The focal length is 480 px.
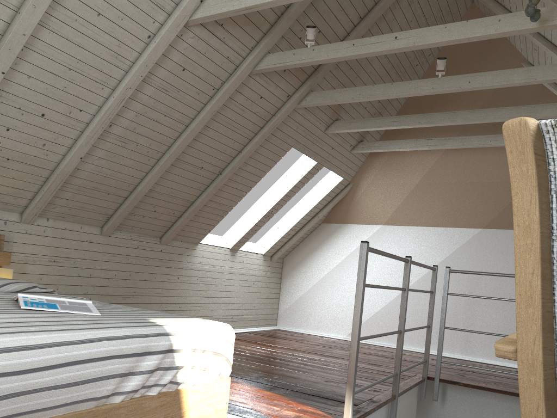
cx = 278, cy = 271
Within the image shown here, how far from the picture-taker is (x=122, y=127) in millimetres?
2807

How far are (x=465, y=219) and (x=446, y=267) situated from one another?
1.43 meters

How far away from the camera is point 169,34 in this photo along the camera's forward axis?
2.44 m

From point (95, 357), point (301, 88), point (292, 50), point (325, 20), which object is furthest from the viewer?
point (301, 88)

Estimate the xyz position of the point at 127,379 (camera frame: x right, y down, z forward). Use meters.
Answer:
(-0.39, 0.28, 1.22)

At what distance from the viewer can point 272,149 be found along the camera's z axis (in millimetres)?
3824

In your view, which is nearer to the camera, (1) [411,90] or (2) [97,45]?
(2) [97,45]

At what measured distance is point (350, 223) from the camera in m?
5.37

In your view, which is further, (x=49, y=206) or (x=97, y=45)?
(x=49, y=206)

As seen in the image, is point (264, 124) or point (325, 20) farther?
point (264, 124)

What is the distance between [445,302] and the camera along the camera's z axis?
3.51 meters

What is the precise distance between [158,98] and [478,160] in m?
2.97

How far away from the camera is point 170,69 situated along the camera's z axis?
266cm

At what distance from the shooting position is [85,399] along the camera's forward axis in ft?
3.63

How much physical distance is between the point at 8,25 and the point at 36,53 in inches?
6.7

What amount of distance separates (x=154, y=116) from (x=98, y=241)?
1.05 m

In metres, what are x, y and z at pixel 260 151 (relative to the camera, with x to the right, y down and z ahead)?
(-0.14, -0.94, 3.75)

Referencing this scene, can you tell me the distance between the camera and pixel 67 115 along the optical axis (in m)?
2.54

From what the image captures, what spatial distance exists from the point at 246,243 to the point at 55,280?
2377 mm

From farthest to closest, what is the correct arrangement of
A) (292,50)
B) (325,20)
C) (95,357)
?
1. (325,20)
2. (292,50)
3. (95,357)

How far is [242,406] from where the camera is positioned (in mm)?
2254

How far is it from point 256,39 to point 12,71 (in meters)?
1.34

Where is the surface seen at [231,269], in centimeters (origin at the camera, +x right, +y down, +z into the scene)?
(-48, -2, 486)
